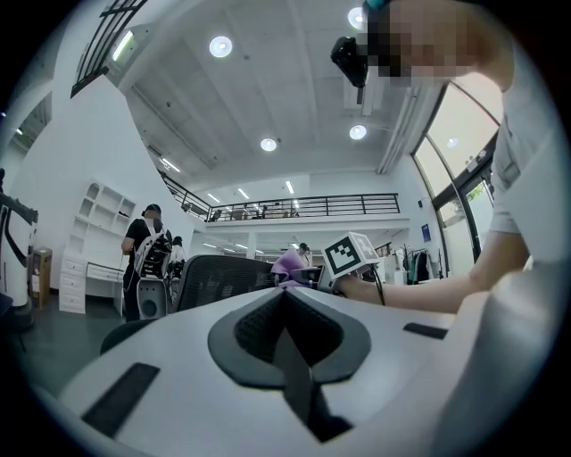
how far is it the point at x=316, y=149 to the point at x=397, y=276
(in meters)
4.97 m.
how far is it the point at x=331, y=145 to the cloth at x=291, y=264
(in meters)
5.26 m.
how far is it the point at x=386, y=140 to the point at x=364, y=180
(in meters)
1.68 m.
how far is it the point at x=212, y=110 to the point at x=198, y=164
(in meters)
2.69 m.
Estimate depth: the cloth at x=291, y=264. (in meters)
0.34 m.
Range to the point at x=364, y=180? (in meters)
4.09 m.
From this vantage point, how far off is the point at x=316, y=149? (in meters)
4.54 m.
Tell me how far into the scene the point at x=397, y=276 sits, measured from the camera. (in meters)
3.03 m.
